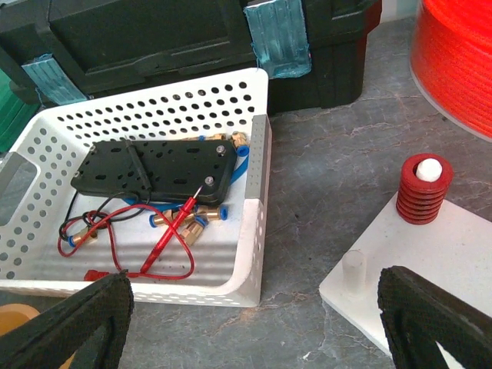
<question>tcp to the bare peg along the approach axis, how far
Roughly is fine.</question>
<answer>Approximately 63 mm.</answer>
<question>Determine the left-right offset of the white perforated basket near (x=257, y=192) from the fingertips. Roughly is fine.</question>
<answer>Around 7 mm right.</answer>
<question>Quick check: fingertips to the white plate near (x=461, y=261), along the approach axis, how far? Roughly is fine.</question>
<answer>About 91 mm along the axis.</answer>
<question>Does the white plate lie on the left-hand or right-hand side of the gripper?</question>
<answer>Going by the photo, right.</answer>
<question>left or right for the bare peg</question>
<answer>Going by the photo, right.</answer>
